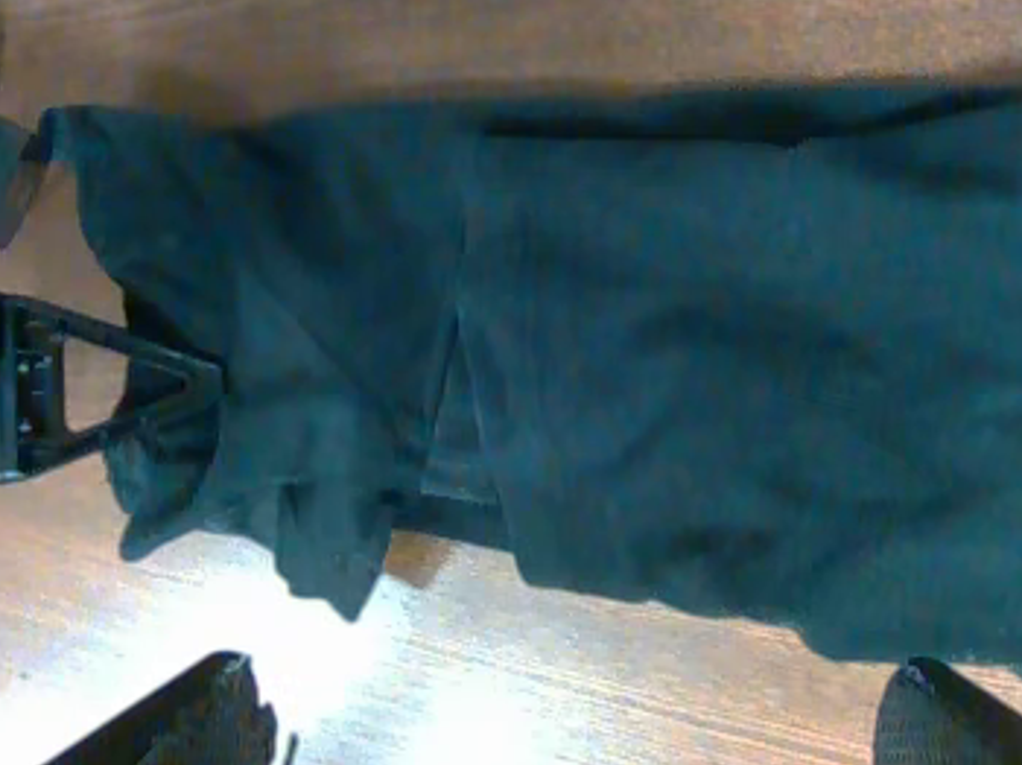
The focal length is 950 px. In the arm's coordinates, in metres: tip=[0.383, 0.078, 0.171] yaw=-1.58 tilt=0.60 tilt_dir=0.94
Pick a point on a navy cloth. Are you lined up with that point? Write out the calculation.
Navy cloth: pixel (667, 343)
Where the gripper would land if lowered straight down: (896, 442)
Offset right in the image ≈ -0.061 m
Offset up in the image ≈ 0.022 m
Image right, in the arm's axes = (cos(yaw), sin(yaw)) = (cos(-1.58), sin(-1.58)) = (-0.009, -1.000)
Image up, in the arm's axes = (-sin(yaw), cos(yaw)) = (1.000, -0.009)
Move = offset right * image right + offset up * image up = -0.061 * (-0.009, -1.000) + 0.022 * (1.000, -0.009) = (0.023, 0.061) m
Goal = tip + move = (0.383, 0.078) + (0.023, 0.061) = (0.406, 0.139) m
Length of the move = sqrt(0.023^2 + 0.061^2) = 0.065 m
Lined up (within 0.02 m)? 0.065 >= 0.02, so no
